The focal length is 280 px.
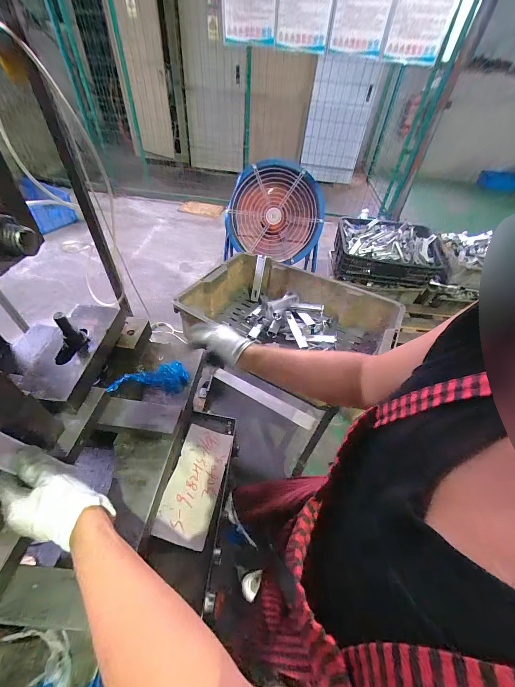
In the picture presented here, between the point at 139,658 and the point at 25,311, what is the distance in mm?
1912

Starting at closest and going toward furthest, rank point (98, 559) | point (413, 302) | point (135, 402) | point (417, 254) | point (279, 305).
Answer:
point (98, 559) → point (135, 402) → point (279, 305) → point (417, 254) → point (413, 302)

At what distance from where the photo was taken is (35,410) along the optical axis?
0.351m

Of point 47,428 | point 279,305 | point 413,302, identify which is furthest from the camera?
point 413,302

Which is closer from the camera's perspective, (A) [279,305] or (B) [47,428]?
(B) [47,428]

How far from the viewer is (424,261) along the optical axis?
1.615 m

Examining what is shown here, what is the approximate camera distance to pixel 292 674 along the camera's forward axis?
0.307 meters

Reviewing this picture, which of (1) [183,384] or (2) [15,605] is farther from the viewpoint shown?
(1) [183,384]

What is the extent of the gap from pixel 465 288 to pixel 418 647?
1.982 meters

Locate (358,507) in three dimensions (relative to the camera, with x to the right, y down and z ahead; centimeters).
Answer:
(7.7, 12.5, 21.1)

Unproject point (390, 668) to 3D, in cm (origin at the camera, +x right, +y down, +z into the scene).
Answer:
(6.3, 15.5, 13.2)

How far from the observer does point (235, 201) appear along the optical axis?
1.243 m

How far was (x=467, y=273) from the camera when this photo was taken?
1599 mm

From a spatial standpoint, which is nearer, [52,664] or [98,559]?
[98,559]

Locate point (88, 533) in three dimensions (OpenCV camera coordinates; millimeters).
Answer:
(-167, 188, 273)

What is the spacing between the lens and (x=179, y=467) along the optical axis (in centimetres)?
52.0

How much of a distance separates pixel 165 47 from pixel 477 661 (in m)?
2.850

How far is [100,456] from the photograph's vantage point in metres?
0.435

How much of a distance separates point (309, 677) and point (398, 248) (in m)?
1.796

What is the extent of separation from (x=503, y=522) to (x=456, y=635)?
0.053 meters

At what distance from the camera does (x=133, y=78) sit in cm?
204.4

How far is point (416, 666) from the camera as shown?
12.2 cm

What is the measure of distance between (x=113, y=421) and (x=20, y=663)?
26.7 centimetres
